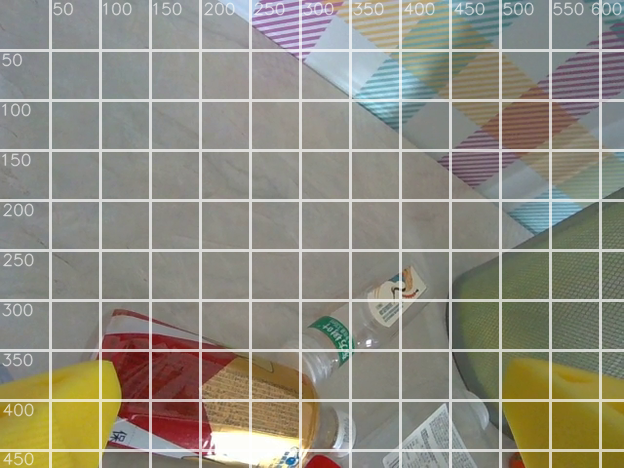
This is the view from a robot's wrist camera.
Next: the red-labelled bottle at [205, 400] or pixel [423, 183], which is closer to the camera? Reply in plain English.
When the red-labelled bottle at [205, 400] and pixel [423, 183] are compared by distance to the camera, the closer is the red-labelled bottle at [205, 400].
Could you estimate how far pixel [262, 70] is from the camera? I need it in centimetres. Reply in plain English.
The range from the camera to pixel [262, 70] is 47 centimeters.
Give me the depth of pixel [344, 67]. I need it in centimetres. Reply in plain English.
The picture puts pixel [344, 67] at a depth of 53 centimeters.
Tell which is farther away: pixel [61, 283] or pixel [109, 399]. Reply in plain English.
In this photo, of pixel [61, 283] and pixel [109, 399], the more distant one is pixel [61, 283].
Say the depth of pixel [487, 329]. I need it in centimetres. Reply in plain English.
The depth of pixel [487, 329] is 39 centimeters.
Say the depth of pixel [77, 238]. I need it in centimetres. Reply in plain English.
The z-distance from the camera to pixel [77, 238] is 27 centimeters.
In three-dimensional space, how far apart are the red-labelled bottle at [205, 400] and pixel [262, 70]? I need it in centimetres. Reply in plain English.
In the real scene, the red-labelled bottle at [205, 400] and pixel [262, 70] are separated by 39 centimeters, point to point.
